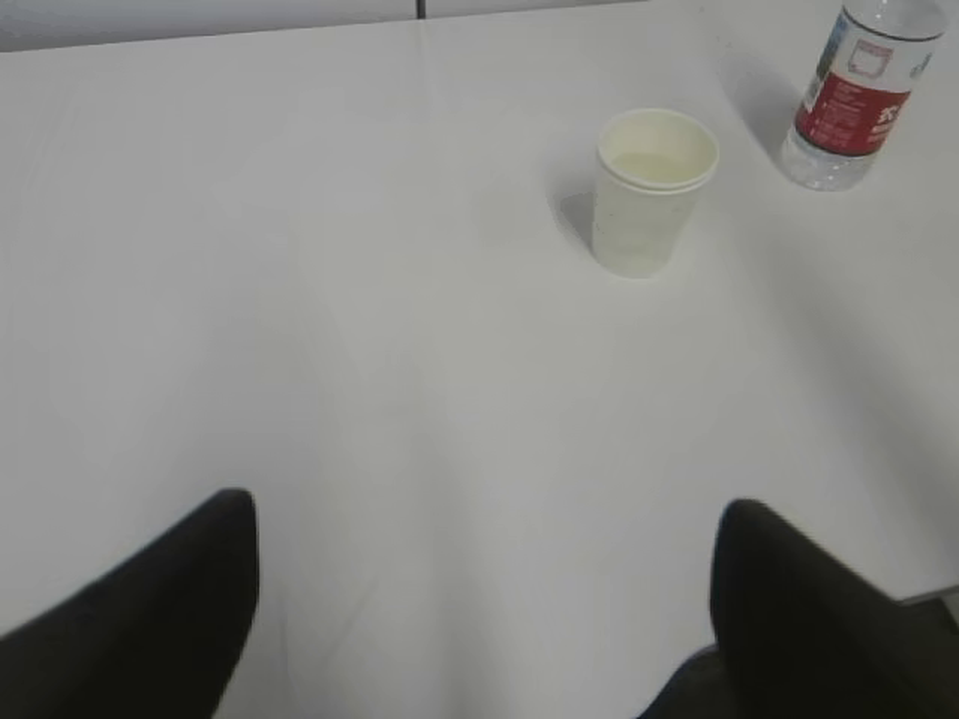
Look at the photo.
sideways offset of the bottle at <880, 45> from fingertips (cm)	23.1 right
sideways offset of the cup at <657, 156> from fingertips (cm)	10.5 right
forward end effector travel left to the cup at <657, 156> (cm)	36.6
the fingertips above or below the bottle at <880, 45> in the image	below
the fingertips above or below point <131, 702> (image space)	above
